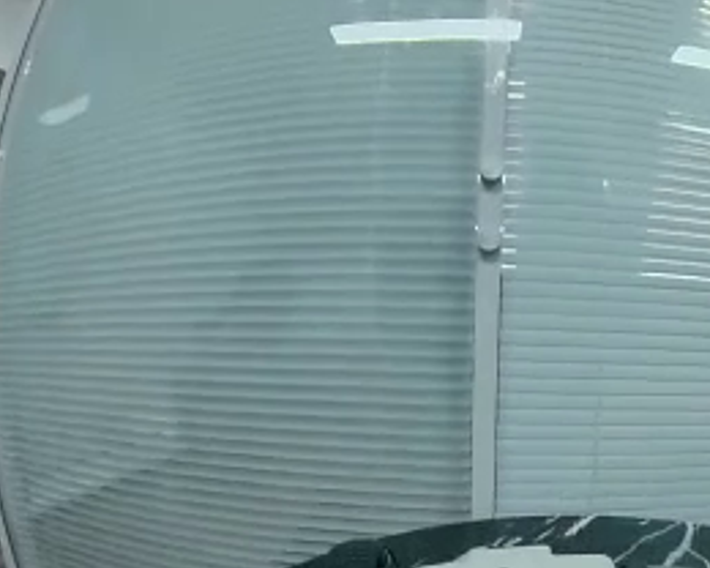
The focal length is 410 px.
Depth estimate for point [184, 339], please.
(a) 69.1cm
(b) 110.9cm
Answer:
(a)
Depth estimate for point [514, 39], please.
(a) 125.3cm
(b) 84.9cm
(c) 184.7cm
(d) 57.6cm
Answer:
(d)
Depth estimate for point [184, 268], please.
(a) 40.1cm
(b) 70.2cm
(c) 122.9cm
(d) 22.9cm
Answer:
(b)
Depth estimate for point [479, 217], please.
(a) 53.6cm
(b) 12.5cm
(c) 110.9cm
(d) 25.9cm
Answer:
(a)
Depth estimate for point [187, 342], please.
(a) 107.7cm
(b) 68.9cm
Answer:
(b)
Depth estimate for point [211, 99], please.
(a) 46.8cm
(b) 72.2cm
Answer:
(b)
